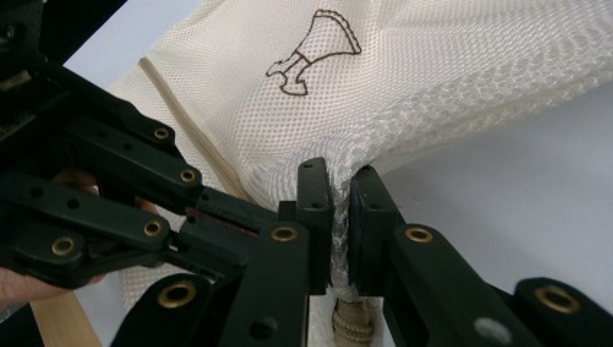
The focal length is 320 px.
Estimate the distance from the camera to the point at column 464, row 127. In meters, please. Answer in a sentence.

In this image, the depth of the point at column 464, row 127 is roughly 0.114 meters.

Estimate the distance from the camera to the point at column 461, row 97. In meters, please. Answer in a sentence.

In this image, the depth of the point at column 461, row 97 is roughly 0.106 meters.

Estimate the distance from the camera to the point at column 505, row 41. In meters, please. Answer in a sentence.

In this image, the depth of the point at column 505, row 41 is roughly 0.174 meters.

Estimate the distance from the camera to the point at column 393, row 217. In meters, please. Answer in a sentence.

In this image, the depth of the point at column 393, row 217 is roughly 0.075 meters.

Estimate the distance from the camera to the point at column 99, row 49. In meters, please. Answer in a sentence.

In this image, the depth of the point at column 99, row 49 is roughly 0.400 meters.

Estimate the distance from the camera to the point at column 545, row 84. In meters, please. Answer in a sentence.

In this image, the depth of the point at column 545, row 84 is roughly 0.116 meters.

